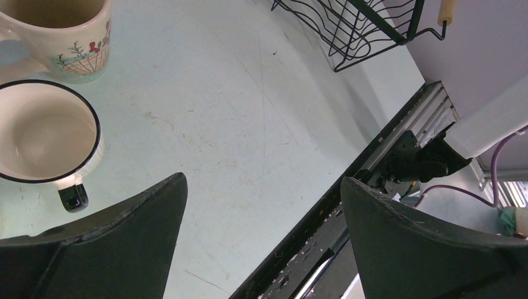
Q: What is the depth gap between the gripper fingertips and the floral mug seen at 68,43, along the approach direction only? Answer in a sentence.
A: For the fingertips to be even with the floral mug seen at 68,43, the arm must advance 13.2 cm.
Q: Could you tell me how far to the left or right the floral mug seen at 68,43 is from the fingers? Answer in a sentence.
A: The left/right displacement of the floral mug seen at 68,43 relative to the tool tip is 16.5 cm left.
